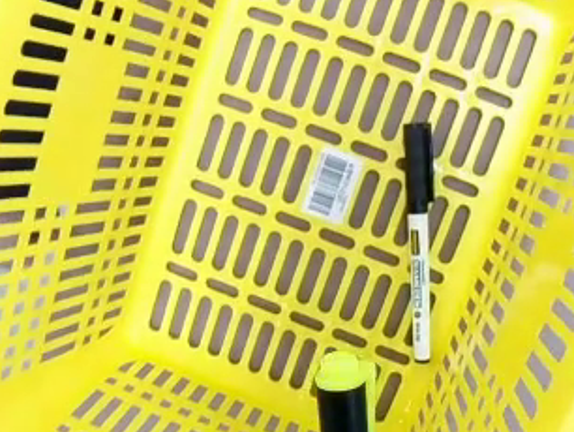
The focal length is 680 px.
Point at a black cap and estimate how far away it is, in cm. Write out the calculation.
Pixel: (419, 154)
Endpoints: (417, 122), (421, 212)
Span in pixels = √((421 − 417)² + (212 − 122)²) = 90 px
Physical span ≈ 4.9 cm
Distance from the camera = focal length × physical span / span in pixels = 680 × 4.9 / 90 = 37.0 cm
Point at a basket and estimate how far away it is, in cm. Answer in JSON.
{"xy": [156, 220], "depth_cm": 40.4}
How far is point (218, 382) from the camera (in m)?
0.42
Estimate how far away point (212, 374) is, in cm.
42.2
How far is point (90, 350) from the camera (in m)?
0.39
